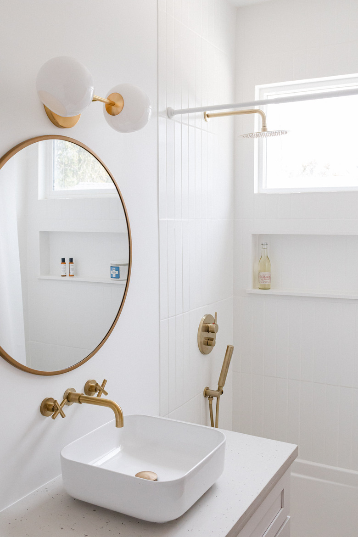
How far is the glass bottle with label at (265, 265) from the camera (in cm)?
242.2
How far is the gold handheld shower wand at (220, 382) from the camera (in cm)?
211.7
